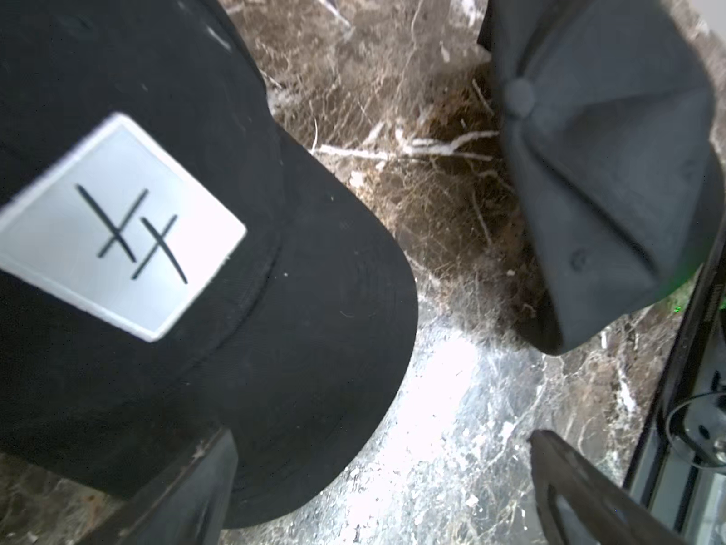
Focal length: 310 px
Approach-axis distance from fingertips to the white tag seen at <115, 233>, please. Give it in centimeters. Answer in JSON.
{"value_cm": 3.1}
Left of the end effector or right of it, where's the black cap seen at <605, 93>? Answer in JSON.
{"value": "right"}
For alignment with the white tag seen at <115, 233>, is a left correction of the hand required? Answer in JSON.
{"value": true}
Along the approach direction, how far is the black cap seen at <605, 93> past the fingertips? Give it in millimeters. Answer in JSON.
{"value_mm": 86}
